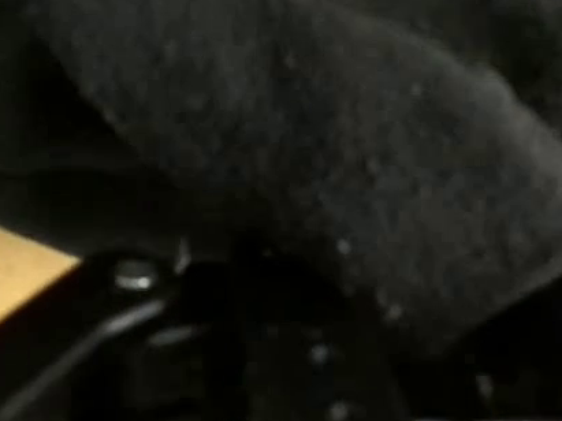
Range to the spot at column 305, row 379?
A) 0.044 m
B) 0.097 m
B
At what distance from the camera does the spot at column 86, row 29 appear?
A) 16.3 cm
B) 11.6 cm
B
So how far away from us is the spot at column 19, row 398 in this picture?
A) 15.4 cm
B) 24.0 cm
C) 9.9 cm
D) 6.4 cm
C
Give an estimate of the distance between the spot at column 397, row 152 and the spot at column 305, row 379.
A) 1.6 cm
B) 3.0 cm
B
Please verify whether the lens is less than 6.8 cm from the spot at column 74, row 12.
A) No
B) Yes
A
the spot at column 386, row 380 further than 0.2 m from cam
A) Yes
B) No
B
